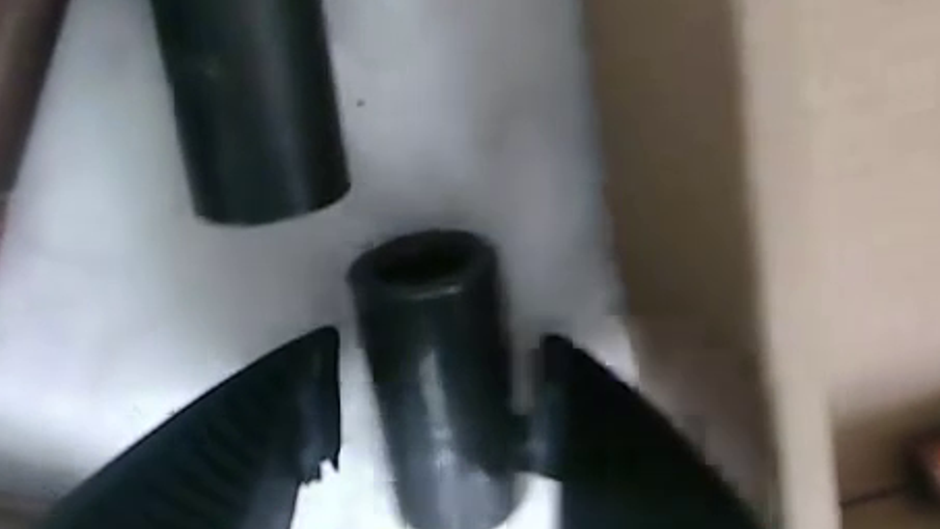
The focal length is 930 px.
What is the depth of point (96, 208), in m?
0.109
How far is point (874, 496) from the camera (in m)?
0.144
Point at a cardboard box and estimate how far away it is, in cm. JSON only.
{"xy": [745, 30], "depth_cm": 7.9}
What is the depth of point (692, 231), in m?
0.100
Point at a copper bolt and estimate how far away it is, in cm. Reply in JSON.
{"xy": [13, 50], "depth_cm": 9.5}
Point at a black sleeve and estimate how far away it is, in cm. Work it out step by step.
Location: (428, 339)
Edge pixels: (377, 397), (511, 372)
Size in pixels = sqrt((511 - 377)^2 + (397 - 372)^2) = 136 px
Actual size ≈ 1.7 cm
Depth = focal length * actual size / size in pixels = 930 * 1.7 / 136 = 11.6 cm
